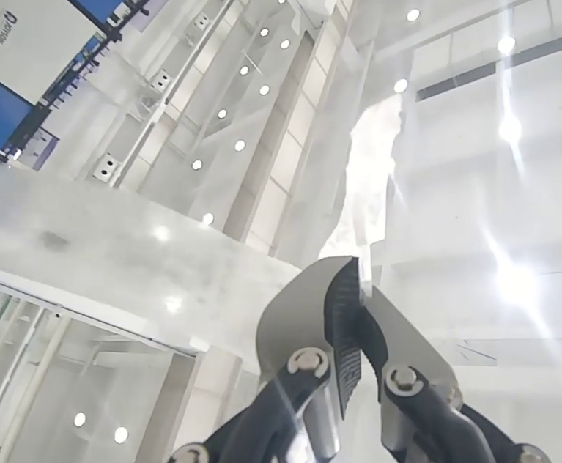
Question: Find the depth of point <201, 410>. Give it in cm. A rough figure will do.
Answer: The depth is 528cm.

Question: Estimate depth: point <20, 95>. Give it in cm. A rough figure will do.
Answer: It's 346cm away.

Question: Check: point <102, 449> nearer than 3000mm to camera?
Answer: no

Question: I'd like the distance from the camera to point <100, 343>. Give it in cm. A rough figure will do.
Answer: I'd estimate 705cm.

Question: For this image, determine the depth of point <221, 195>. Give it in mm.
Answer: Maybe 6747mm.

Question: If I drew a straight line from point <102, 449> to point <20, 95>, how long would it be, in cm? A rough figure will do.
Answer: That's roughly 505cm.

